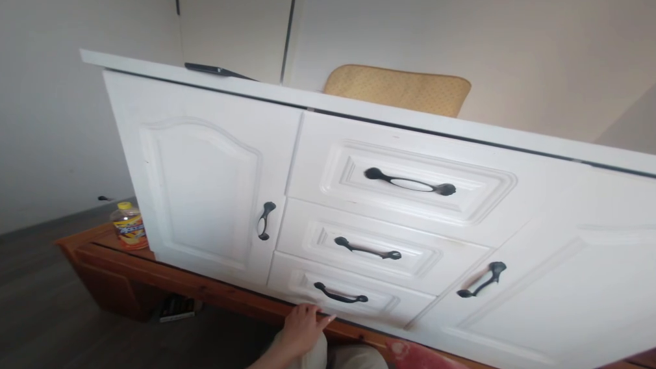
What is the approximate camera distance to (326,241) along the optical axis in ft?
1.414

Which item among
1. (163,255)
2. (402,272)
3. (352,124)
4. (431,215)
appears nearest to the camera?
(352,124)

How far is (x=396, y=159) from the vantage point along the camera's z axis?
1.046 ft

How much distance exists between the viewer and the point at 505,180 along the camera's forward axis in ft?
0.981

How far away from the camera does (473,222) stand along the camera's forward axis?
0.334m

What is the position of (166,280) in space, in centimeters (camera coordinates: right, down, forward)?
(-54.1, 42.5, 62.3)

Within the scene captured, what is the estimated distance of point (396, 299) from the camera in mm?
463

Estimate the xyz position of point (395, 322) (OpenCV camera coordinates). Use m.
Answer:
(0.182, 0.488, 0.498)

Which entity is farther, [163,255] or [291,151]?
[163,255]

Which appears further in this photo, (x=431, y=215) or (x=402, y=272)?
(x=402, y=272)

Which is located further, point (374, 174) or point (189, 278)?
point (189, 278)

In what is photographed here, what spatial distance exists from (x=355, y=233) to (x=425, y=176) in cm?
19.6

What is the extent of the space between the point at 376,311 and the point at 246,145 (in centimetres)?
61.7

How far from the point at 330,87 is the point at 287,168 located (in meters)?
1.411

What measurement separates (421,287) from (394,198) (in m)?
0.307

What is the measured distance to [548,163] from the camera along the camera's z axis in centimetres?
29.0

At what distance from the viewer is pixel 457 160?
30.0cm

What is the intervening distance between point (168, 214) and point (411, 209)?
59.6 cm

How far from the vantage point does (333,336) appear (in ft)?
1.765

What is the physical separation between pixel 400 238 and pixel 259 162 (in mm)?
336

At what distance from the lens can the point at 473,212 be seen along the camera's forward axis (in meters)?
0.325

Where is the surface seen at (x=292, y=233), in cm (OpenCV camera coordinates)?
(-8.2, 15.0, 44.7)

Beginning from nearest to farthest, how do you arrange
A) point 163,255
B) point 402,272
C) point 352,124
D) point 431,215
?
point 352,124 → point 431,215 → point 402,272 → point 163,255
